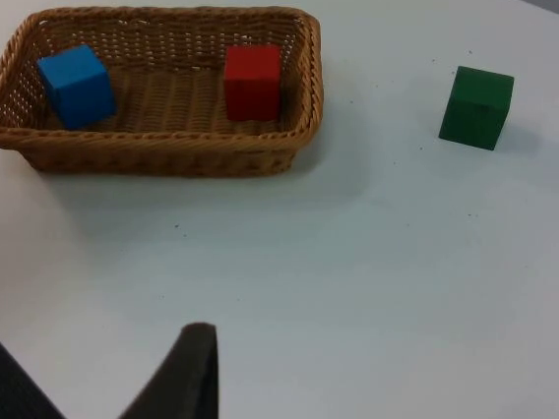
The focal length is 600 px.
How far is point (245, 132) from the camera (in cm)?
55.9
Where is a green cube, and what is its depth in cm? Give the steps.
Position in the image: (477, 106)
Endpoints: (468, 144), (486, 71)
Size in pixels = sqrt((486 - 468)^2 + (144 - 71)^2) = 75 px
True size: about 6.8 cm
Distance from the camera = focal length * true size / size in pixels = 600 * 6.8 / 75 = 54.4 cm
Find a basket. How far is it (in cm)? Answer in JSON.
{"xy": [155, 148], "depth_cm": 47.9}
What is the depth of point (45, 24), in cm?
60.7
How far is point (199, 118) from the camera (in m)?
0.577
